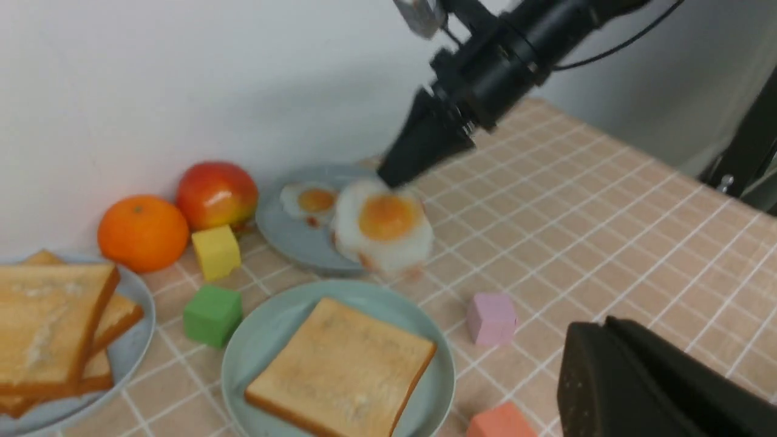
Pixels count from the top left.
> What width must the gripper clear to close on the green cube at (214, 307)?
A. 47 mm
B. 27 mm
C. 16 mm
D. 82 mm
A.
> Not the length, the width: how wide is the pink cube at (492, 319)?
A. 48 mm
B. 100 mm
A.
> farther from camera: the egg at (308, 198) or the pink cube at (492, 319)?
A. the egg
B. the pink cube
A.
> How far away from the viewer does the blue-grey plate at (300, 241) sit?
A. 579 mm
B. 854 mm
A.
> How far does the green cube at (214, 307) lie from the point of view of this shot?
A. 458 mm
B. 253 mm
A.
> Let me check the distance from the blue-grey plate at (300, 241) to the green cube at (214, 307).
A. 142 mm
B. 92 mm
A.
